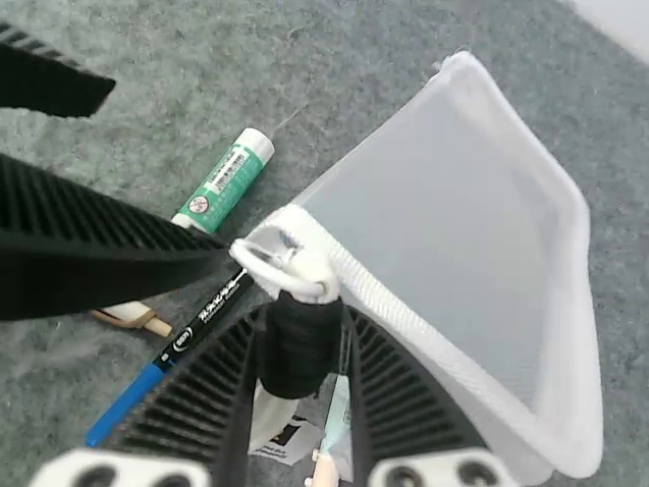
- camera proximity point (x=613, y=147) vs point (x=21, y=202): point (x=21, y=202)
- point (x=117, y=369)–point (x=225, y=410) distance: 15 cm
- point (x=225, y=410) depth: 9 cm
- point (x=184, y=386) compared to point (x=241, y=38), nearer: point (x=184, y=386)
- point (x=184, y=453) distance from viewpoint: 8 cm
